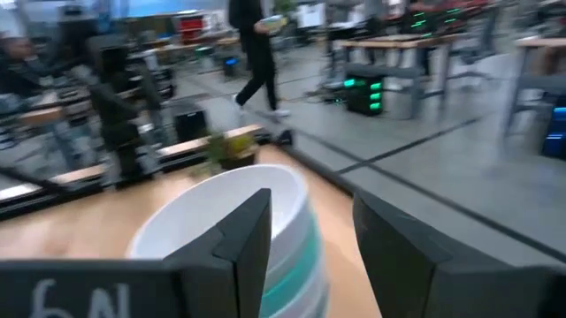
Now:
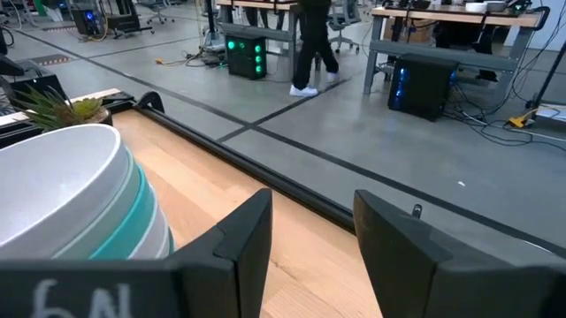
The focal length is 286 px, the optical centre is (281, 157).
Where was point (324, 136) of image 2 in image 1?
[448, 180]
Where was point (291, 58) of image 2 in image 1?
[413, 95]
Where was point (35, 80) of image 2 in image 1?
[193, 114]
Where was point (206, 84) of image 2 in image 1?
[322, 119]
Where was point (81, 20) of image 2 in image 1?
[224, 65]
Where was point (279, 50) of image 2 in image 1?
[399, 87]
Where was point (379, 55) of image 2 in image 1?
[527, 90]
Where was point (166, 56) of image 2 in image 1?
[289, 93]
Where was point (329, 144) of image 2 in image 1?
[454, 190]
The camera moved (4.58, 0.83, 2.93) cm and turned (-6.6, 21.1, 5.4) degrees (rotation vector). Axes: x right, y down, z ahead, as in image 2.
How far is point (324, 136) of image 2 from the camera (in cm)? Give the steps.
Same point in image 1: (448, 180)
Lens distortion: small
Corrected for the turn = (448, 180) rotated by (6.6, -21.1, -5.4) degrees = (327, 137)
Disparity in x = 327 - 324 = 3 px, too small to triangulate
Estimated depth ~ 248.9 cm
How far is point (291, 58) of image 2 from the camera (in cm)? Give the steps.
Same point in image 1: (413, 95)
Lens distortion: small
Corrected for the turn = (413, 95) rotated by (6.6, -21.1, -5.4) degrees = (294, 60)
Disparity in x = 294 - 291 = 3 px, too small to triangulate
Estimated depth ~ 361.4 cm
